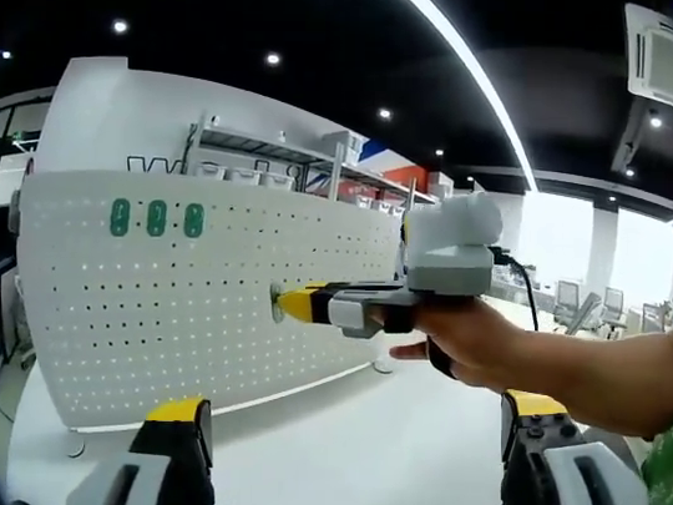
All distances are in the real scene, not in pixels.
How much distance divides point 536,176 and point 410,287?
5.343 m

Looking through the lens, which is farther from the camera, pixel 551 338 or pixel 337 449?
pixel 337 449

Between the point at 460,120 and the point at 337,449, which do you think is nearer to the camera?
the point at 337,449

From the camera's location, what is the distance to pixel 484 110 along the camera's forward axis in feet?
8.891

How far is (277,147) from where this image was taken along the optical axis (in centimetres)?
245.2

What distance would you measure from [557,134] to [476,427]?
4.034 metres

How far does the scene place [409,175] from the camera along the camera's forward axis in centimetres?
468.1

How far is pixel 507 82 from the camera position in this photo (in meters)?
1.970

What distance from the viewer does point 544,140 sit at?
277.2 centimetres

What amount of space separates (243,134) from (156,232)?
217.1 centimetres

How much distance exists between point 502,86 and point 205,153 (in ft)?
10.729

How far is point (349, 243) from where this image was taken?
0.502 meters

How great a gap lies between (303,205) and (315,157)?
253.7 cm

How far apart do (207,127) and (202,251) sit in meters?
2.020

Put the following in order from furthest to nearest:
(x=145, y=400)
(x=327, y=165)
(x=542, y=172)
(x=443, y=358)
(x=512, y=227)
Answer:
(x=512, y=227), (x=542, y=172), (x=327, y=165), (x=145, y=400), (x=443, y=358)

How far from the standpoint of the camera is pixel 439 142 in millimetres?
4140

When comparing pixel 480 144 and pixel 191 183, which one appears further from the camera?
pixel 480 144

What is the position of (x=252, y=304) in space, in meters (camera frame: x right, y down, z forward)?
(-0.130, 0.078, 0.386)

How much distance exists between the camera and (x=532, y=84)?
5.828 ft

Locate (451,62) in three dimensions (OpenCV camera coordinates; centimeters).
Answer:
(111.0, -196.3, 197.4)

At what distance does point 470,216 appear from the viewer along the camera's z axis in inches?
6.24

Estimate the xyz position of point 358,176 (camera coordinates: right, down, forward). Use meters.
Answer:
(0.275, -0.998, 3.350)

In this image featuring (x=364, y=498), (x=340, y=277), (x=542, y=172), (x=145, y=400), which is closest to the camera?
(x=364, y=498)
